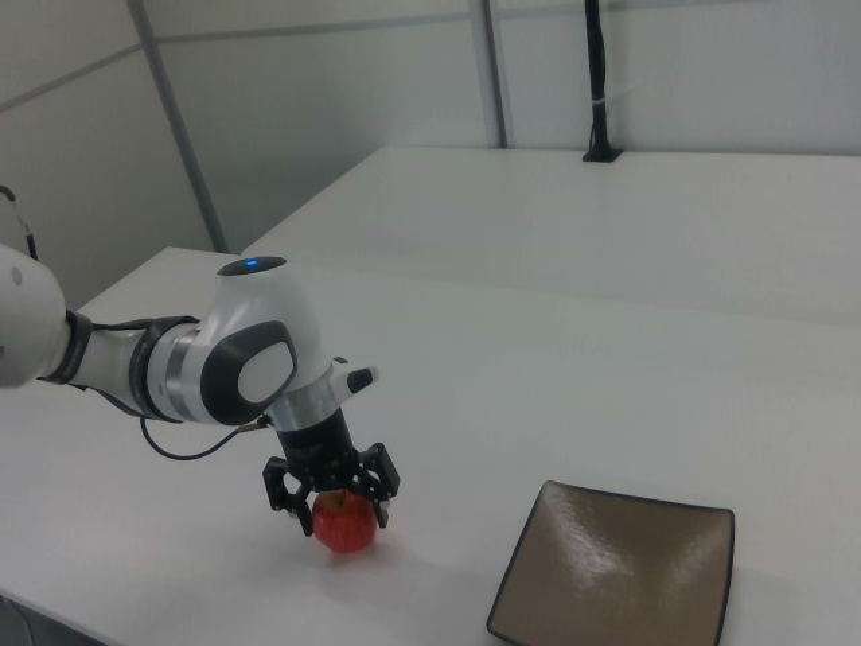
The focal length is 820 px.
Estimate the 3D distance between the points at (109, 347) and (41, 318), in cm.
19.7
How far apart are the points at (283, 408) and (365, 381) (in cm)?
10.0
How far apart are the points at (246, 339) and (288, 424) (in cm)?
13.3
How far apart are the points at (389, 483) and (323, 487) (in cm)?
7.8
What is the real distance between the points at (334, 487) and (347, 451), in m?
0.054
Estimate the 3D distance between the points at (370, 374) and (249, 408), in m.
0.176
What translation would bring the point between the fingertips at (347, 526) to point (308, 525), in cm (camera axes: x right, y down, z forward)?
-4.6, -0.2, -0.2
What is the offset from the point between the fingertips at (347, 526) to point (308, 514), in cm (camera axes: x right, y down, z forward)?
-4.7, -1.4, 0.3
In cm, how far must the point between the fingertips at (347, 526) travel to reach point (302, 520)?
5.5
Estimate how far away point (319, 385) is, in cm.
84.9
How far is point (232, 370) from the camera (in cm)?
73.8
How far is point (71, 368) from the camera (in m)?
0.732
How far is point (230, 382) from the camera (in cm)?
73.8
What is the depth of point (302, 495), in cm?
93.0
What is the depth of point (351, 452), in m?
0.910
